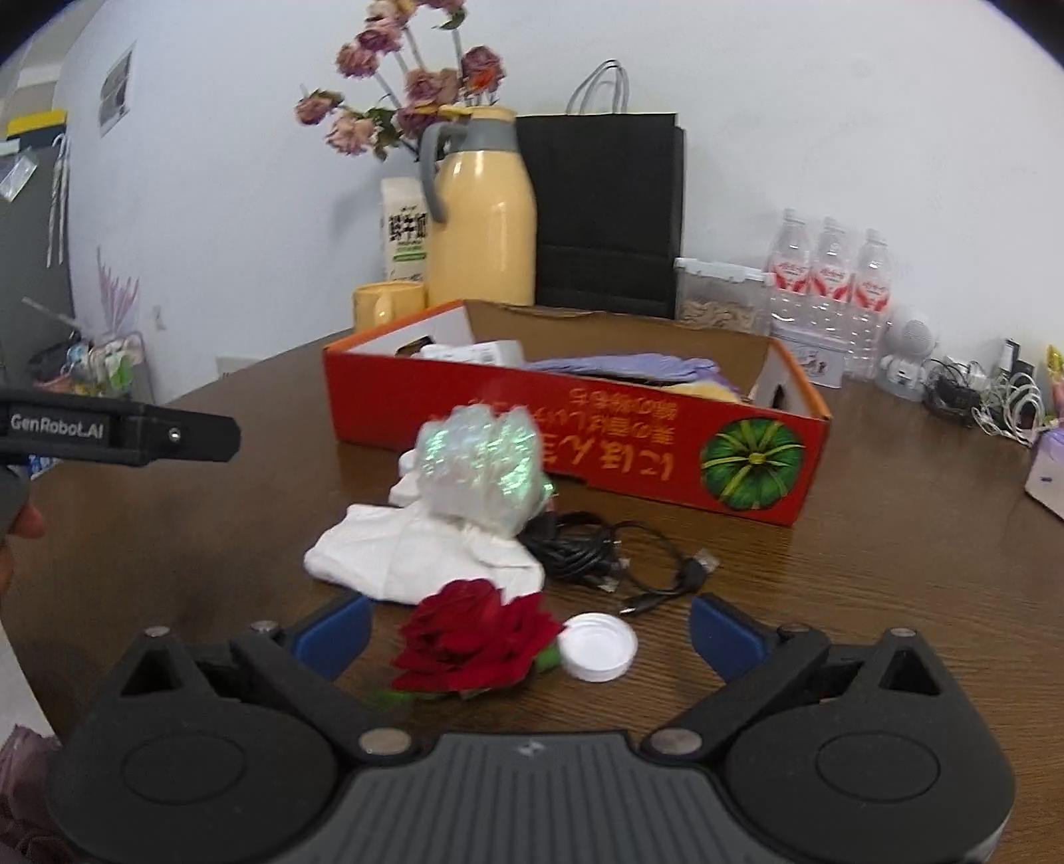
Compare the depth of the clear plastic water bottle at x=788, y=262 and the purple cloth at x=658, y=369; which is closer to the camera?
The purple cloth.
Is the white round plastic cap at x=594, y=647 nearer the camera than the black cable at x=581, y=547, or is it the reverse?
The white round plastic cap.
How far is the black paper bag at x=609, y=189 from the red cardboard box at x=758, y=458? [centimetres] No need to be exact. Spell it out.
Forty-nine centimetres.
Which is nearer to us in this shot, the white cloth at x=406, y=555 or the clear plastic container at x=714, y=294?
The white cloth.
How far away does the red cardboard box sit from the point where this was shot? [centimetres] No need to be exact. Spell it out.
Twenty-six centimetres.
